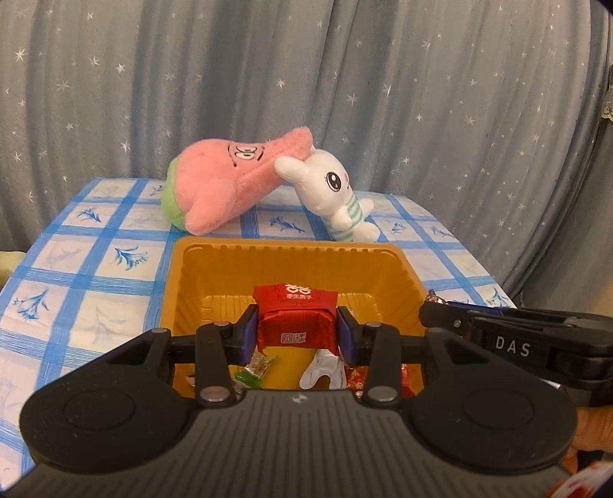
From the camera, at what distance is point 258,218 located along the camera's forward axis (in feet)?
1.590

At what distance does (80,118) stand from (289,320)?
0.660 m

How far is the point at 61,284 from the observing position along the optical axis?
267mm

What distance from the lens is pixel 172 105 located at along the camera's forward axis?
20.09 inches

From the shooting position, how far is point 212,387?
0.202ft

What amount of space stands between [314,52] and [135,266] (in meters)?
0.482

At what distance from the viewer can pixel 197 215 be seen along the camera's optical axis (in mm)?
332

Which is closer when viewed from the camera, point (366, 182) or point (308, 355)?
point (308, 355)

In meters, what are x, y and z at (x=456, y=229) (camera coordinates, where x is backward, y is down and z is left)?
(-0.992, -0.052, -0.609)

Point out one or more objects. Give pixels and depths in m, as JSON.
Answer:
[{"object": "orange tray", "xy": [215, 268], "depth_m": 0.301}, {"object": "red packet", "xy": [295, 314], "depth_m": 0.131}]

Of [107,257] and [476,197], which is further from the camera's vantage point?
[476,197]

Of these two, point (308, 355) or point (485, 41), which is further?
point (485, 41)

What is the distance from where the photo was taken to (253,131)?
56.8 cm

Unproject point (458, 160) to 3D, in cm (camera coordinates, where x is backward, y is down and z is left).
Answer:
(-71.2, -23.7, -46.3)

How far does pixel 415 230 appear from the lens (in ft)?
1.852

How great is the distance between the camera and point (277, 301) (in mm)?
137

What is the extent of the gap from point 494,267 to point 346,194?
3.227 feet

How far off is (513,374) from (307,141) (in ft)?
1.266
